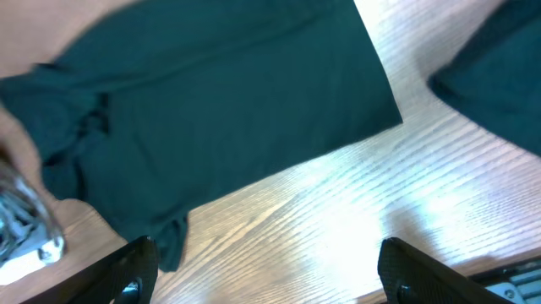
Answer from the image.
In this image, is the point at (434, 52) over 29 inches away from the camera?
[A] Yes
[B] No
B
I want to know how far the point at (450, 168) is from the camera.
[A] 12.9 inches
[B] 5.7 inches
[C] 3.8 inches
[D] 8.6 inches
A
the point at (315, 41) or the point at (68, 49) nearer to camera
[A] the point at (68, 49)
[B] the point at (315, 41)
B
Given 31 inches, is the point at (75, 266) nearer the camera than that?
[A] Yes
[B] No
A
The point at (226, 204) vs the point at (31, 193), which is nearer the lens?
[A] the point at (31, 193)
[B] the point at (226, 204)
B
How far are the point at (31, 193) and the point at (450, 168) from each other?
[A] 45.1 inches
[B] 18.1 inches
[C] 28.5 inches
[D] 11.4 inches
C
